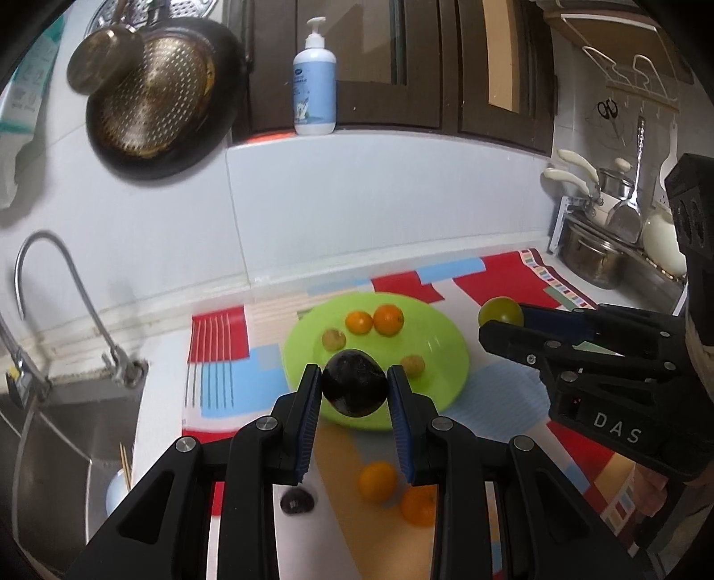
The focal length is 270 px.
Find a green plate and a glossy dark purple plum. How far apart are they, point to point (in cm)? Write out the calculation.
Green plate: pixel (427, 335), depth ≈ 34.3 cm
Glossy dark purple plum: pixel (355, 387), depth ≈ 10.3 cm
Gap across the image ≈ 9.5 cm
Depth gap = 34.3 - 10.3 = 24.0 cm
Distance = √(gap across the image² + depth gap²) = √(9.5² + 24.0²) = 25.8 cm
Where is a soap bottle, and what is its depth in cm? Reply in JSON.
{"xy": [321, 71], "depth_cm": 25.9}
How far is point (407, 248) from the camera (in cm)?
45.7
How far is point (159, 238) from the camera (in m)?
0.305
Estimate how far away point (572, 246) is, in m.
0.496
